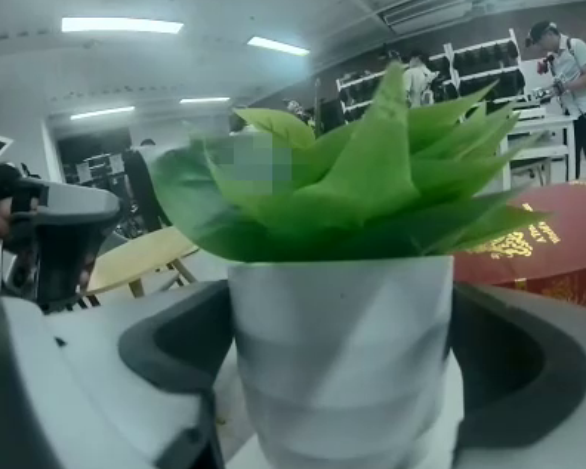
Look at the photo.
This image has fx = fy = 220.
(1) What distance separates the spot at pixel 299,8 from the camera? (in m)
Solution: 2.0
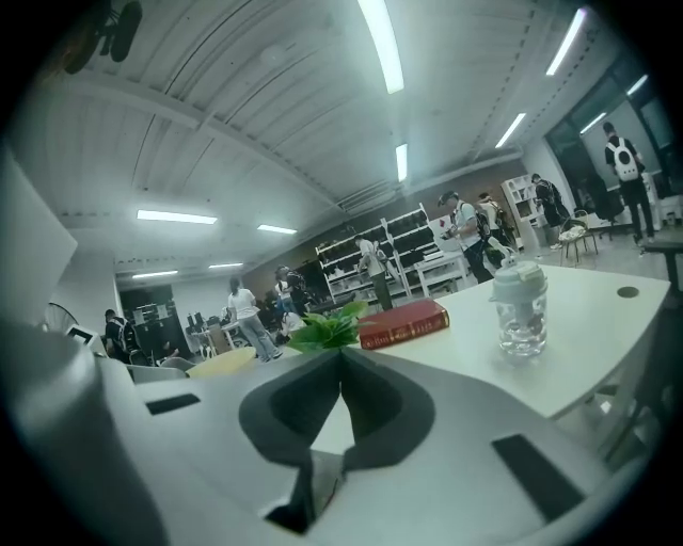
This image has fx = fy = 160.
(2) What distance separates the spot at pixel 200,276 from the camera? (in m)
Solution: 4.5
